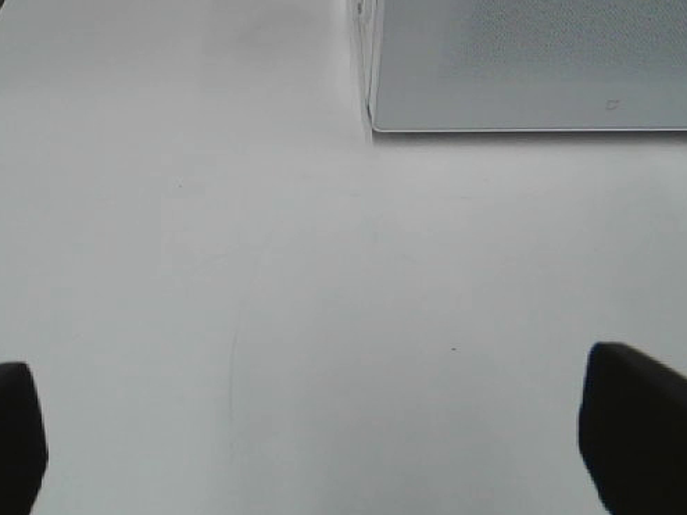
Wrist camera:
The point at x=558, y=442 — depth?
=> 39.1cm
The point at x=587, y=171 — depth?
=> 52.9cm
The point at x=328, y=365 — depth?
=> 41.5cm
